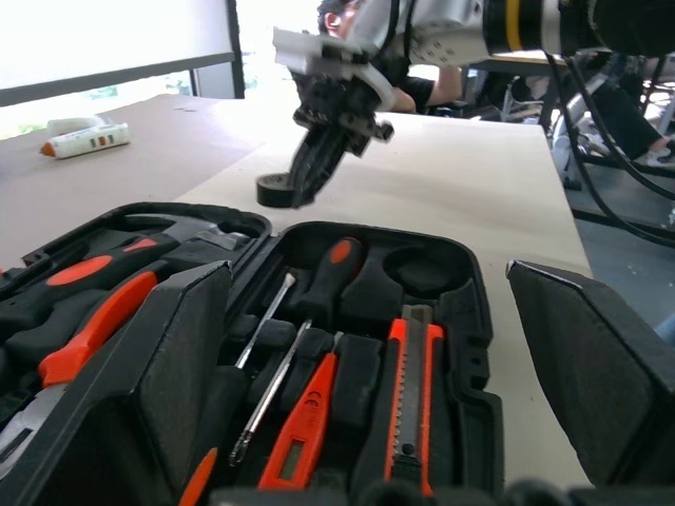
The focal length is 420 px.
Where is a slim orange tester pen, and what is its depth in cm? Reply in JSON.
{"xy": [300, 436], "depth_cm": 16.8}
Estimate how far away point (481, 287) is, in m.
0.25
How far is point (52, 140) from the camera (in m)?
0.53
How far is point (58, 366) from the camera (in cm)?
18.6
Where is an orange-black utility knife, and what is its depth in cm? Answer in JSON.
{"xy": [406, 406], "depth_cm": 18.2}
